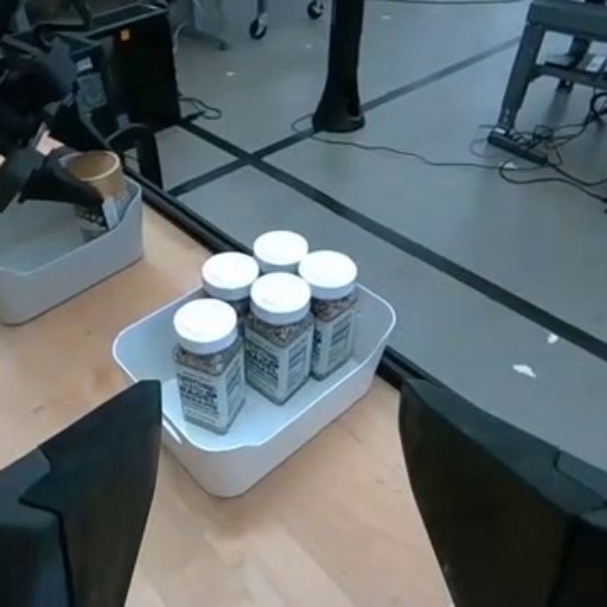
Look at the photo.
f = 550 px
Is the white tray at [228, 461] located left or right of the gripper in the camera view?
Left

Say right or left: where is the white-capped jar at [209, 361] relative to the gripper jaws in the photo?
Left

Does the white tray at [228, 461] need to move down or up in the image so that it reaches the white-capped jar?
Up

